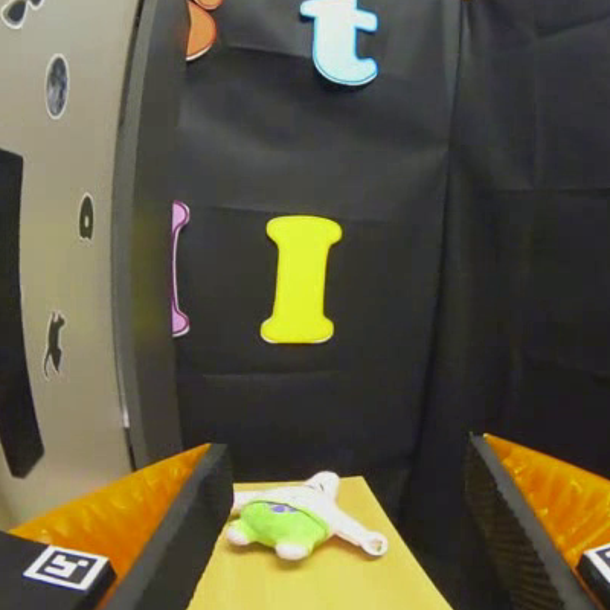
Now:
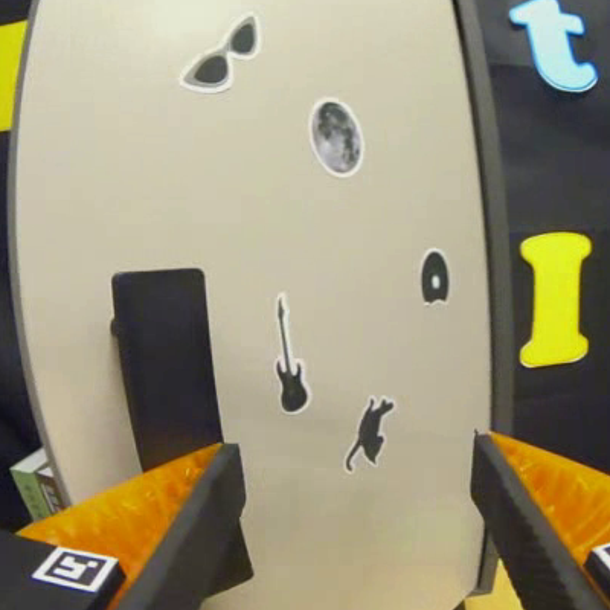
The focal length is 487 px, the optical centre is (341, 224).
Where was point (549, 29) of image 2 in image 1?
[337, 24]
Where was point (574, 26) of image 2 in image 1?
[366, 23]
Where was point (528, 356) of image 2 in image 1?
[270, 331]
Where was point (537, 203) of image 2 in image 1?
[291, 186]
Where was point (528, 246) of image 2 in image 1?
[274, 225]
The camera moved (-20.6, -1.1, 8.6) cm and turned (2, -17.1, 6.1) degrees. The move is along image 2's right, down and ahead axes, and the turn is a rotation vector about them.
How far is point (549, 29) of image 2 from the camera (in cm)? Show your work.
Match in image 1: (337, 24)
Lens distortion: too large to triangulate
Depth by eye ~ 93.0 cm
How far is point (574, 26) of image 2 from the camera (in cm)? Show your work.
Match in image 1: (366, 23)
Lens distortion: too large to triangulate
Depth by eye ~ 94.0 cm
